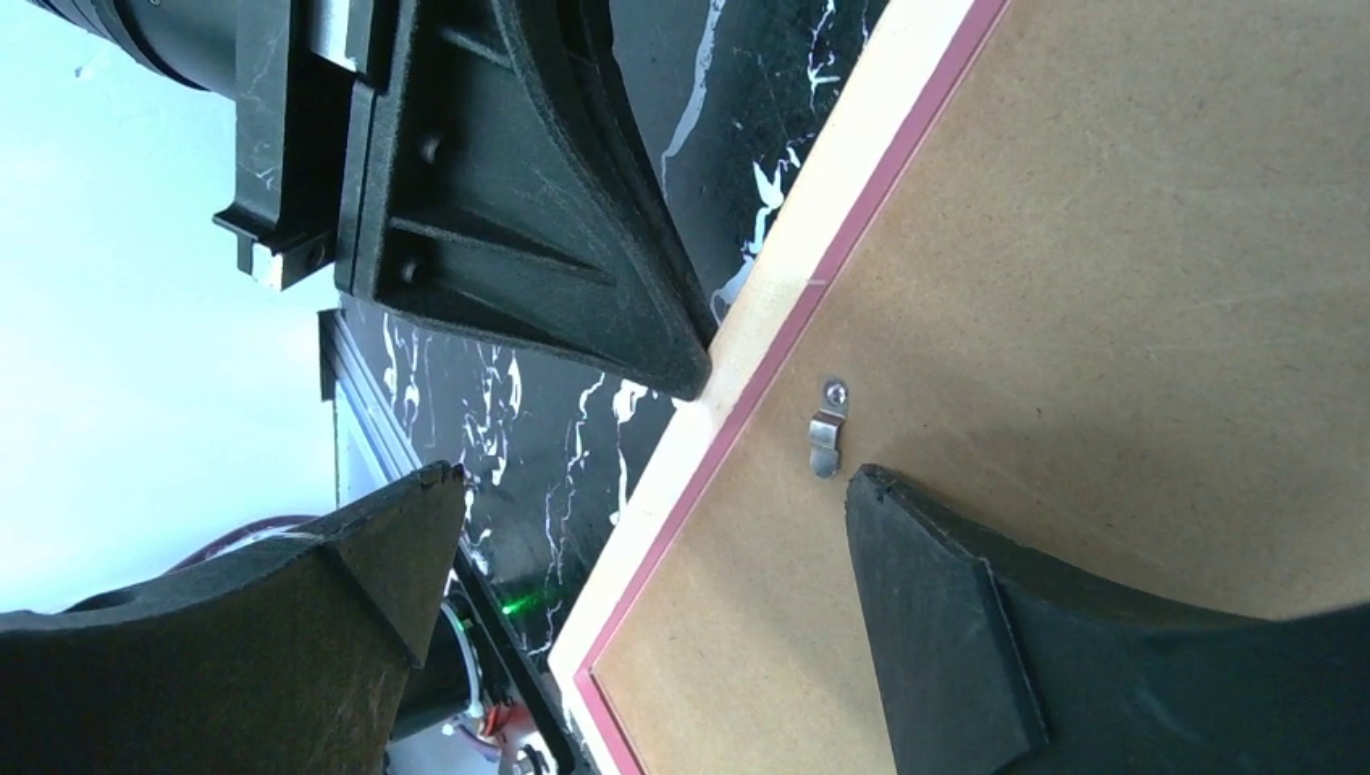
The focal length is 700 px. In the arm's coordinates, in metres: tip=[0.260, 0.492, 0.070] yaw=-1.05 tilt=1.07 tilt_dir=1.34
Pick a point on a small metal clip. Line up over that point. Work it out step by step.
Small metal clip: pixel (824, 430)
Going straight down, the gripper lands at: (785, 442)
Gap right in the picture ≈ 0.013 m
Gap up in the picture ≈ 0.006 m
Picture right, in the arm's axes = (cos(yaw), sin(yaw)) = (cos(-1.05), sin(-1.05)) = (0.498, -0.867)
Picture up, in the arm's axes = (-sin(yaw), cos(yaw)) = (0.867, 0.498)
Move = gap right * picture right + gap up * picture up = 0.013 * (0.498, -0.867) + 0.006 * (0.867, 0.498) = (0.012, -0.008) m
New position = tip + move = (0.260, 0.492) + (0.012, -0.008) = (0.272, 0.484) m
Distance to move = sqrt(0.012^2 + (-0.008)^2) = 0.014 m
Lined up before the move (within 0.02 m)? 0.014 < 0.02, so yes
